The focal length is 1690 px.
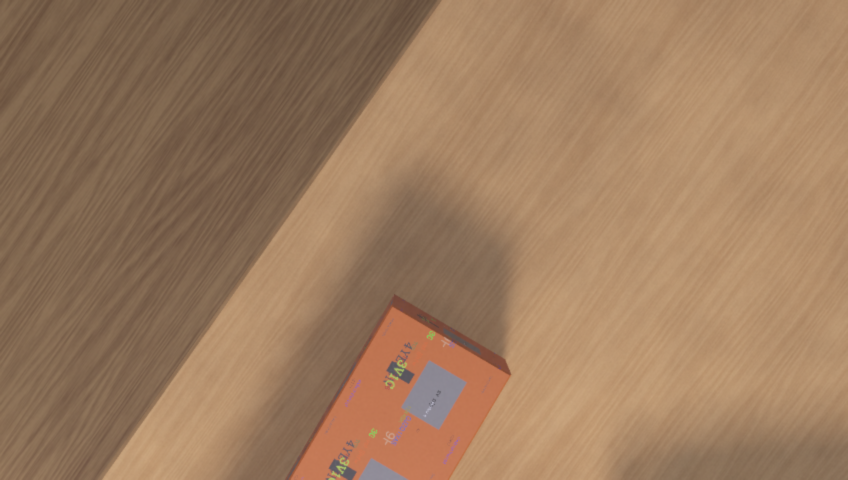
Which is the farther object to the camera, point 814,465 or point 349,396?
point 814,465

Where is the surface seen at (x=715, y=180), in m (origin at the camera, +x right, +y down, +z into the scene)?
(0.154, -0.031, 0.894)

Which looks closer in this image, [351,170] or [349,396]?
[349,396]

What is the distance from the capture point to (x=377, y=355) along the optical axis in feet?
2.73

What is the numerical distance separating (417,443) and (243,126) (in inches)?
37.84

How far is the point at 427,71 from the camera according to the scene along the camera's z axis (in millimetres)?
892

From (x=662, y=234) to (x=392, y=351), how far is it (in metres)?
0.17

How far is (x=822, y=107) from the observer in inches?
35.13

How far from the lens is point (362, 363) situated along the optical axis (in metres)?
0.83

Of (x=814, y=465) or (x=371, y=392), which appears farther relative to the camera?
(x=814, y=465)

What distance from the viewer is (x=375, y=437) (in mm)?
834

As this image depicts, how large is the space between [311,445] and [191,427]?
0.10 m

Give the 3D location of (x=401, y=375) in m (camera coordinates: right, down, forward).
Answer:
(-0.011, 0.067, 0.832)

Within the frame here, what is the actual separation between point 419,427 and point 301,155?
3.102ft

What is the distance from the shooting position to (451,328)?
2.923 feet

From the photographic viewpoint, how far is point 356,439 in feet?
2.73

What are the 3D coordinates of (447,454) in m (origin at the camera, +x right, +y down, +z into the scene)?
(0.012, 0.106, 0.834)

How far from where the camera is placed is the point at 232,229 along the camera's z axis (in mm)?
1757

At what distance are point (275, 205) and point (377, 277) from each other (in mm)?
870

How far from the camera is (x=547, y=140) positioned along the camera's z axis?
0.89 m

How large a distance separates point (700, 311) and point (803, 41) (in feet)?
0.50
